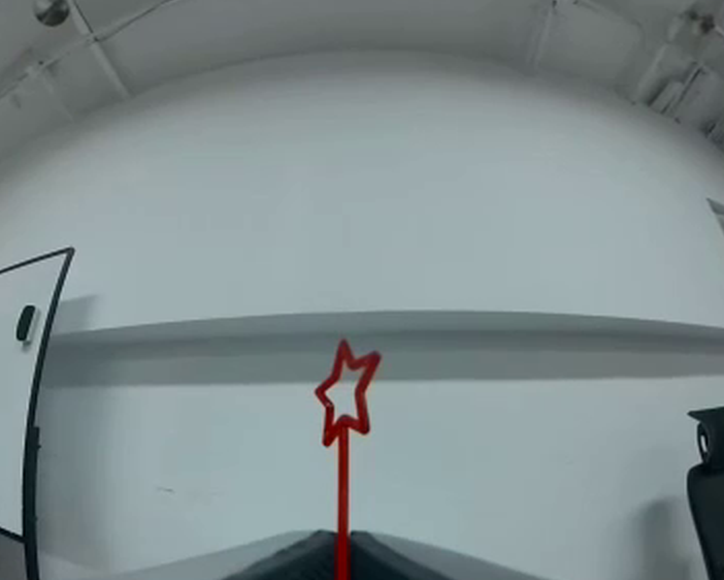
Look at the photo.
Between pixel (450, 143) and pixel (104, 448), the one that lies farther from the camera is pixel (450, 143).
Between pixel (343, 100) and pixel (79, 234), the one lying at greater depth is pixel (343, 100).
Relative to the camera, pixel (576, 337) is deeper than pixel (97, 331) by 156 mm.
